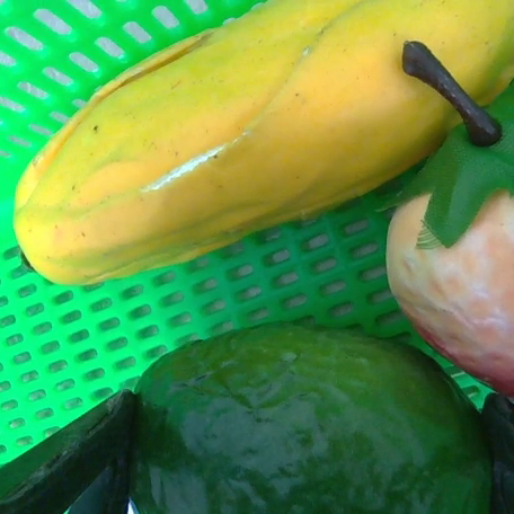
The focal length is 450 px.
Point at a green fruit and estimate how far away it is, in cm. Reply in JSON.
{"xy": [282, 431], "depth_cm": 7.1}
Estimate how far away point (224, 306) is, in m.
0.128
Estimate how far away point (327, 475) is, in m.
0.068
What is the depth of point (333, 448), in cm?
6.9
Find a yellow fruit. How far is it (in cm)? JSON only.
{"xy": [280, 113], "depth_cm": 7.6}
